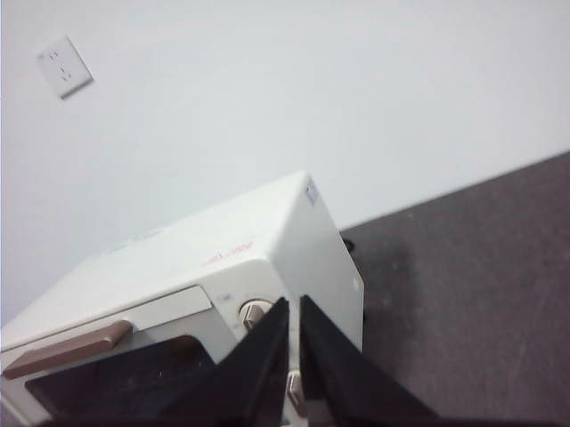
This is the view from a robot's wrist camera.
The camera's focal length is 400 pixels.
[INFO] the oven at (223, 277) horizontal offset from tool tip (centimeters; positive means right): -5
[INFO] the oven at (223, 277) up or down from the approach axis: down
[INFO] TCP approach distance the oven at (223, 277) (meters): 0.16
